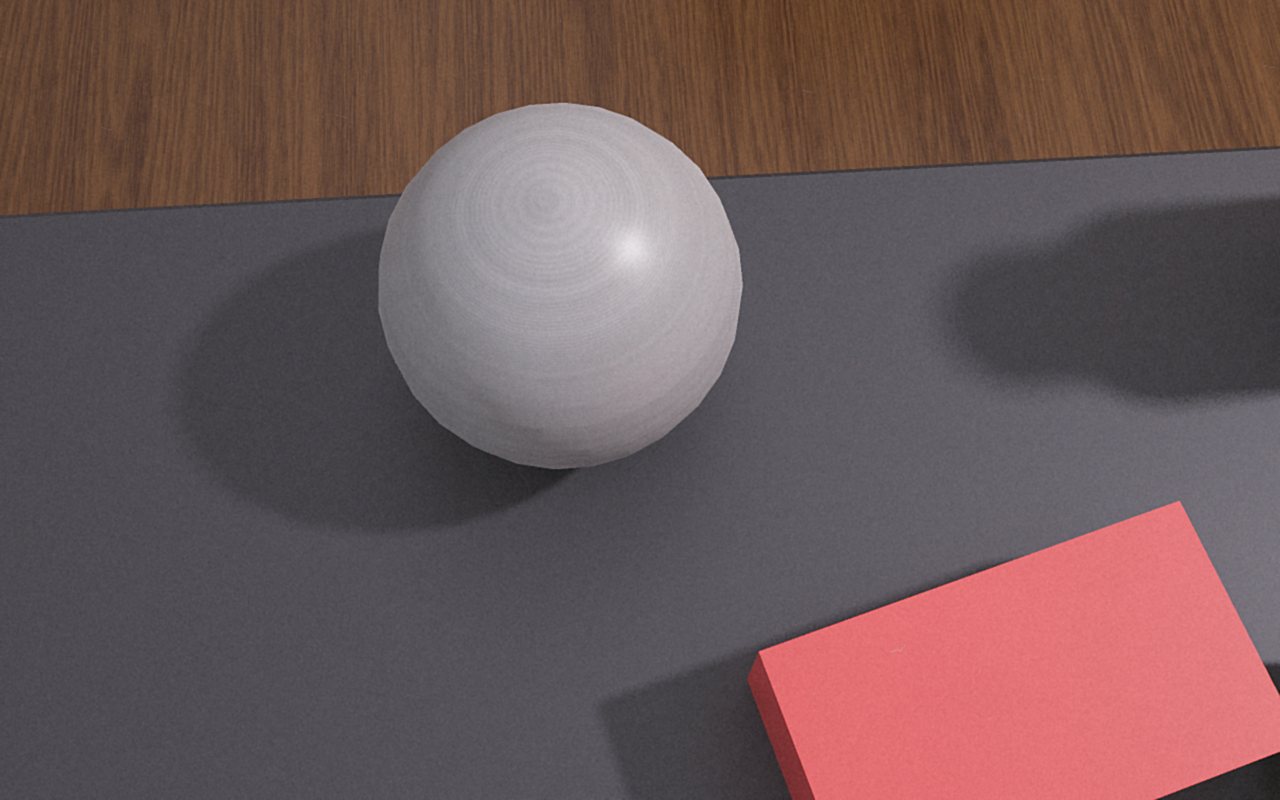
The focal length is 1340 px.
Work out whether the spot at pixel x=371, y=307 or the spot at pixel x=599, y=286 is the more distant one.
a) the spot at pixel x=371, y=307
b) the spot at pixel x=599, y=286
a
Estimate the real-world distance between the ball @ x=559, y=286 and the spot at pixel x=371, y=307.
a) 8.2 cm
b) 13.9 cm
a
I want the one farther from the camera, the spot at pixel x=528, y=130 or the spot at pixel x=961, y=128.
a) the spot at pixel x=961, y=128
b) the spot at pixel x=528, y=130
a
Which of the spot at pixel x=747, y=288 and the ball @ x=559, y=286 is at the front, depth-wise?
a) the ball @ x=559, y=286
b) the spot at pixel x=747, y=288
a
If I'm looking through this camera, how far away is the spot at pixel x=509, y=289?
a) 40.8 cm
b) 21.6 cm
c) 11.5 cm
b
